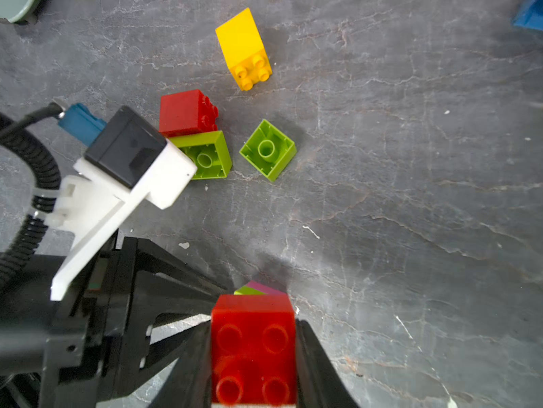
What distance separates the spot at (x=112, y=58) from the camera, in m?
Depth: 0.253 meters.
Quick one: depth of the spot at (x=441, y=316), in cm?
Around 16.1 centimeters.
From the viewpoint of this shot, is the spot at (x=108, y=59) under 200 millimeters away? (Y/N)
N
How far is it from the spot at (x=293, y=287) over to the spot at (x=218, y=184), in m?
It's about 0.106 meters.
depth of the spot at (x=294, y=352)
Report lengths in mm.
Somewhere near 84 millimeters.
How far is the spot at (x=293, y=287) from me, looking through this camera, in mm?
It's about 183 millimeters away.
